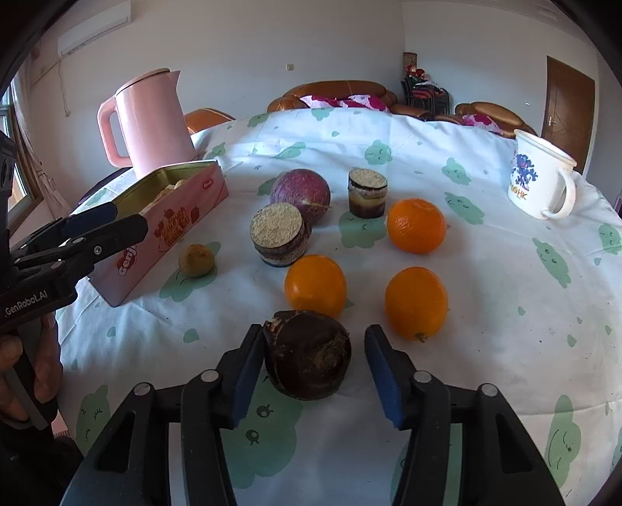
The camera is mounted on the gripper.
To fit around the dark brown wrinkled fruit near <307, 364>, the fingers should spread 0.039 m.
The camera is separated from the small yellow-brown fruit near <196, 260> by 0.164 m.
Measured from the camera, the dark brown wrinkled fruit near <307, 364> is 0.094 m away.
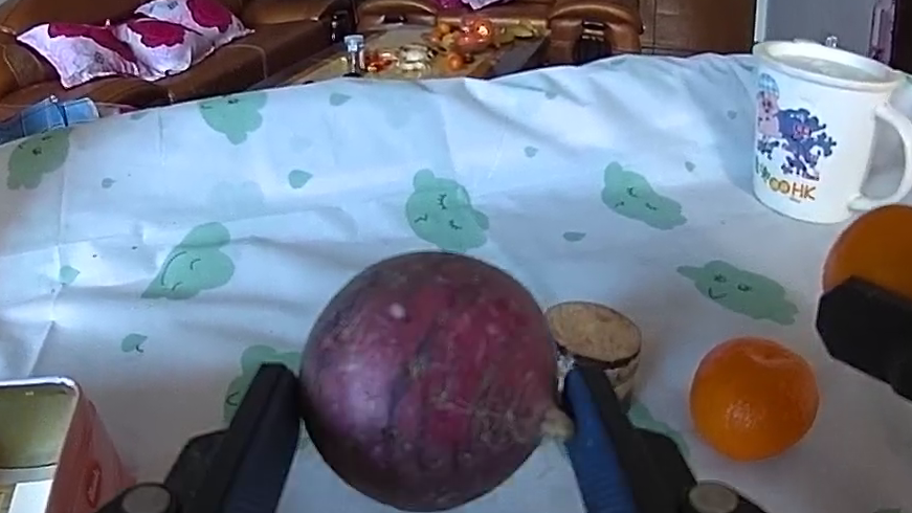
To fit around the passion fruit, the fingers should spread 0.048 m.
The camera is separated from the passion fruit by 0.102 m.
Measured from the camera, the desk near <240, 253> is 0.332 m away.
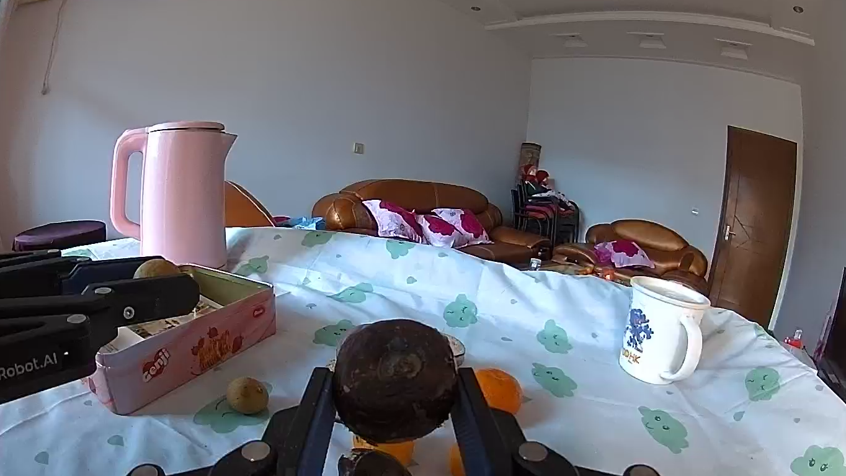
To fit around the dark brown round fruit, the fingers should spread 0.036 m.
The camera is separated from the dark brown round fruit by 0.102 m.
Measured from the camera, the tin is 0.263 m away.
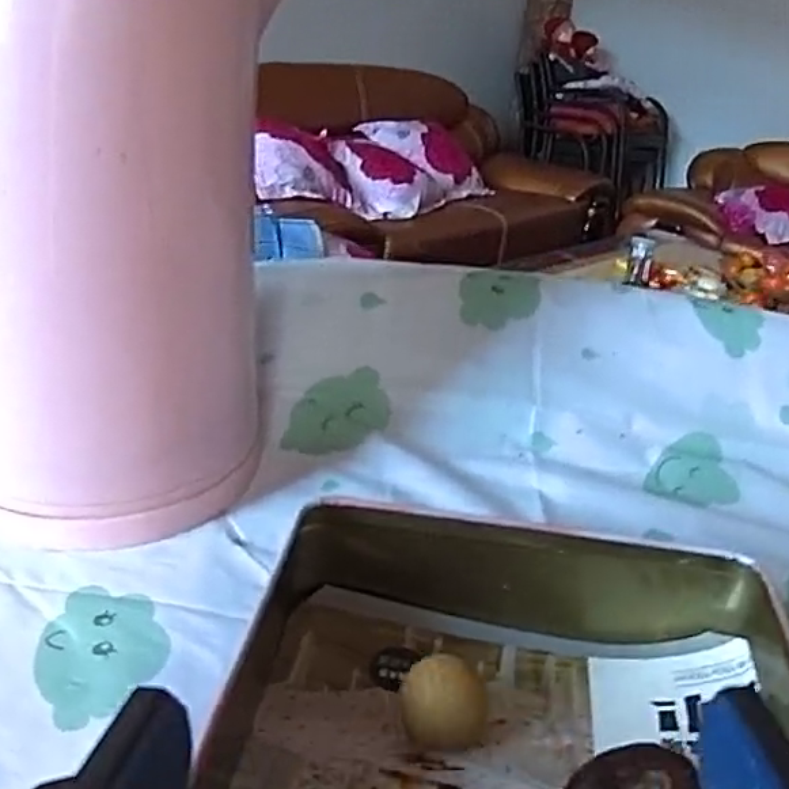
To fit around the small yellow fruit, the fingers should spread 0.024 m.
The camera is separated from the pink-sided metal tin by 0.261 m.
Measured from the camera, the tall pink kettle is 0.251 m away.
